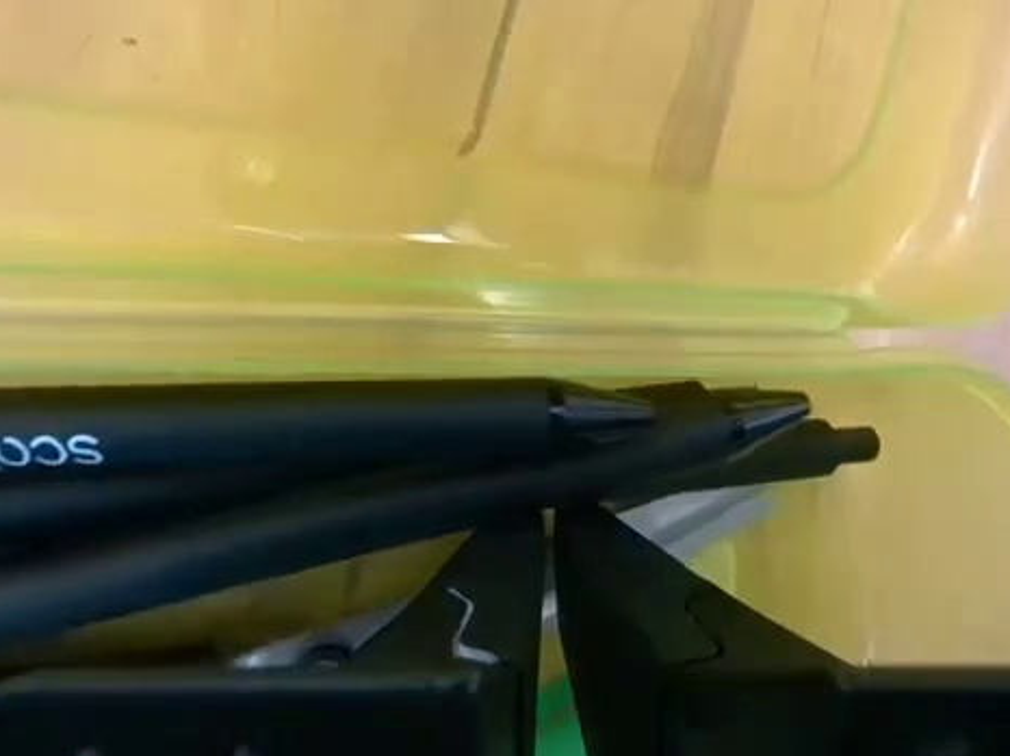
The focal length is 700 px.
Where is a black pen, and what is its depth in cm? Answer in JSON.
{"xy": [363, 423], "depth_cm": 9.3}
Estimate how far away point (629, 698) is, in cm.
6.7
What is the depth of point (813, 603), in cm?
12.6
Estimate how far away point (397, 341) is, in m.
0.12
